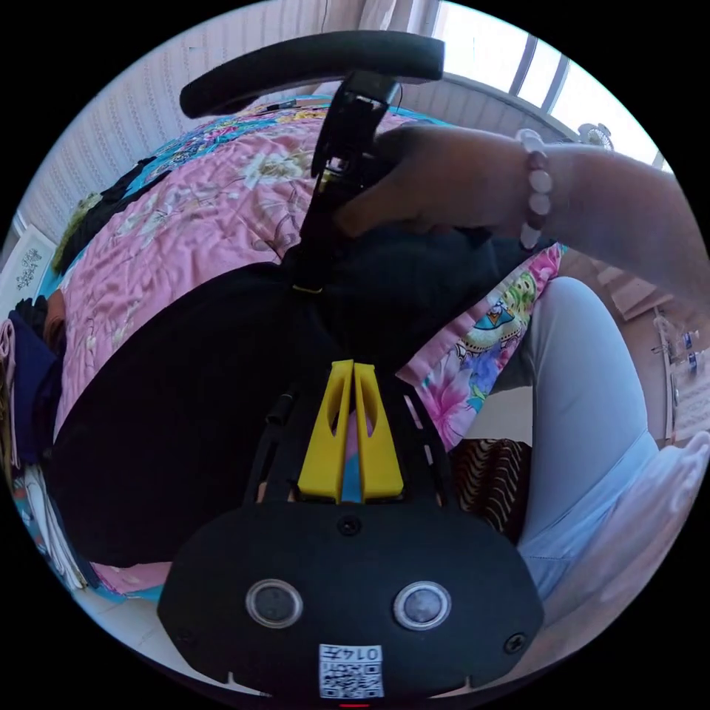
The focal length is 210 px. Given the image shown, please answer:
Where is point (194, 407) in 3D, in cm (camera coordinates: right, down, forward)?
(-15.5, 4.2, 15.8)

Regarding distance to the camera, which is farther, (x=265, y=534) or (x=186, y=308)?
(x=186, y=308)

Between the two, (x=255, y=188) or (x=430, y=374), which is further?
(x=255, y=188)

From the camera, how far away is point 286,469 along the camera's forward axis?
65 mm

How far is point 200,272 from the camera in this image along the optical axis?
238mm

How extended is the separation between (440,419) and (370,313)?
0.166 meters

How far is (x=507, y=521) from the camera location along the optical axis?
0.722 ft

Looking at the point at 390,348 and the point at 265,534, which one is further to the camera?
the point at 390,348

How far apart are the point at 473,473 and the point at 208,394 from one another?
0.418 meters

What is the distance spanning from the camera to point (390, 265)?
23.3 cm

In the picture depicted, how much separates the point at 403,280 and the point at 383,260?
35 millimetres

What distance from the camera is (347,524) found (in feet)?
0.159

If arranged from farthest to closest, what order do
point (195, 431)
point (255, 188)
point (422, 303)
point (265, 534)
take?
point (255, 188) → point (422, 303) → point (195, 431) → point (265, 534)

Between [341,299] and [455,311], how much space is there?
148 millimetres

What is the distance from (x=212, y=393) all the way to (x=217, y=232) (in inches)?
11.56

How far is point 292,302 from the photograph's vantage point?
0.202m

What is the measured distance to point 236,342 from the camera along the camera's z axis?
0.180m

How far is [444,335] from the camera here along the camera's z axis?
0.241 m

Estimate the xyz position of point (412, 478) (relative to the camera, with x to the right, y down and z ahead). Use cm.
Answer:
(1.8, 4.0, 6.4)

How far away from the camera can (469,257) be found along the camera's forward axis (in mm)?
261

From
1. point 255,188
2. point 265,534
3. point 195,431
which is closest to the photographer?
point 265,534

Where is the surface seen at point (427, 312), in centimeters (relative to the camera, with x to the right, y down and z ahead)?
(8.0, -5.9, 23.4)

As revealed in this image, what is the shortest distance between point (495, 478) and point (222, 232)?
61.5 cm
